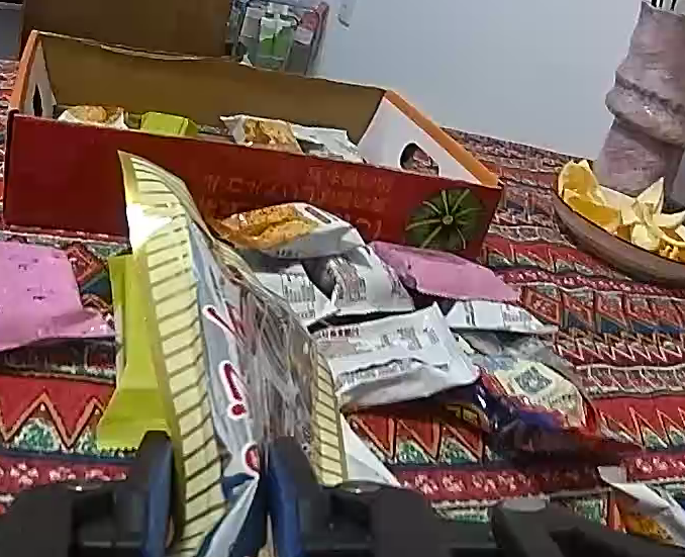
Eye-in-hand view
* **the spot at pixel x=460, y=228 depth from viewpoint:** 0.52 m
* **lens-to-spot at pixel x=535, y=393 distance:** 0.35 m
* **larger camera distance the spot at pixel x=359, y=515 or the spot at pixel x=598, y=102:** the spot at pixel x=598, y=102
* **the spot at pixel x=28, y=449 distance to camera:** 0.27 m
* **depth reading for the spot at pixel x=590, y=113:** 1.16 m
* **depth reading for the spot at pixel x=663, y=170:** 0.86 m
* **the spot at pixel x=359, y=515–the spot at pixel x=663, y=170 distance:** 0.87 m
